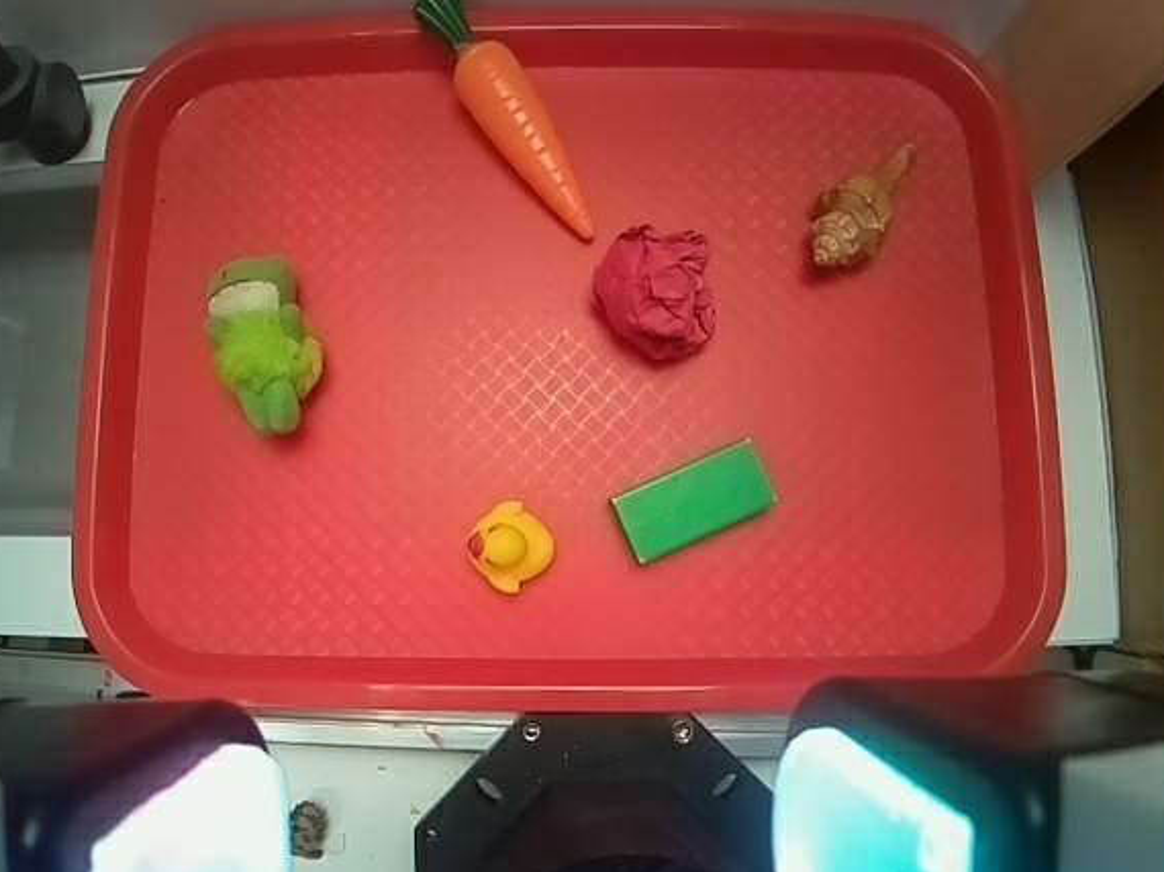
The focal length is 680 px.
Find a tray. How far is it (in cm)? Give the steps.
Pixel: (113, 513)
Opposite edges: (84, 361), (1050, 361)
Span in pixels = 1050 − 84 = 966 px
True span ≈ 42.6 cm
Depth = focal length × true span / span in pixels = 680 × 42.6 / 966 = 30.0 cm
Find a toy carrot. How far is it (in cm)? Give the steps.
Pixel: (519, 119)
Opposite edges: (482, 132), (539, 99)
Span in pixels = √((539 − 482)² + (132 − 99)²) = 66 px
True span ≈ 2.9 cm
Depth = focal length × true span / span in pixels = 680 × 2.9 / 66 = 29.9 cm
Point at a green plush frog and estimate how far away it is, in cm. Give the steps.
Pixel: (262, 340)
Opposite edges: (215, 365), (309, 329)
Span in pixels = √((309 − 215)² + (365 − 329)²) = 101 px
True span ≈ 4.2 cm
Depth = focal length × true span / span in pixels = 680 × 4.2 / 101 = 28.3 cm
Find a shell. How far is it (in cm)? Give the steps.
Pixel: (858, 213)
Opposite edges: (824, 193), (892, 215)
Span in pixels = √((892 − 824)² + (215 − 193)²) = 71 px
True span ≈ 3.0 cm
Depth = focal length × true span / span in pixels = 680 × 3.0 / 71 = 28.7 cm
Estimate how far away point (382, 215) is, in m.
0.308
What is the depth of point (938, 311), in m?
0.292
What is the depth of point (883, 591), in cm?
28.3
